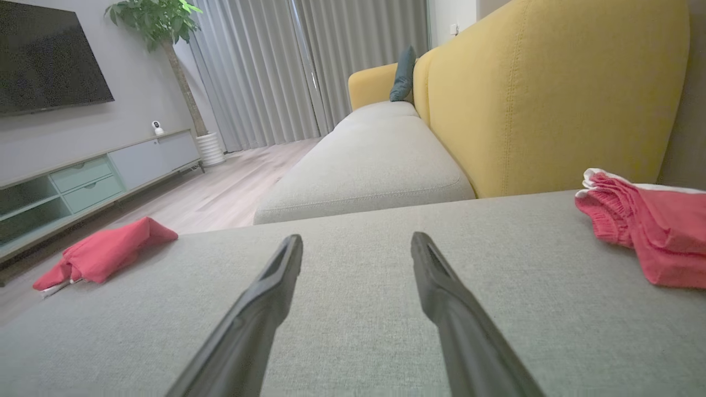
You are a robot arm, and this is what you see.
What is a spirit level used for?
A spirit level is used to check whether a surface is perfectly horizontal or vertical.
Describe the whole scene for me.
The view looks along a sofa with grey seats and a yellow back, with two dark gripper fingers in front and a piece of red fabric on either side. Beyond it are a low cabinet below a wall-mounted screen, a tall potted plant and long grey curtains. The floor is pale and wood-like.
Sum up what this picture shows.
A gripper is held over a grey and yellow sofa with red cloth items on it, in a living room.
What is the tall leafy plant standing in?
The plant is standing in a white pot.
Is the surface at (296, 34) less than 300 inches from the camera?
Yes.
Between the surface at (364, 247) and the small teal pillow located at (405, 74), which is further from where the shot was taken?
The small teal pillow located at (405, 74).
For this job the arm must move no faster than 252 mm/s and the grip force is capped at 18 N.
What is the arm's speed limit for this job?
The arm's speed limit is 252 mm/s.
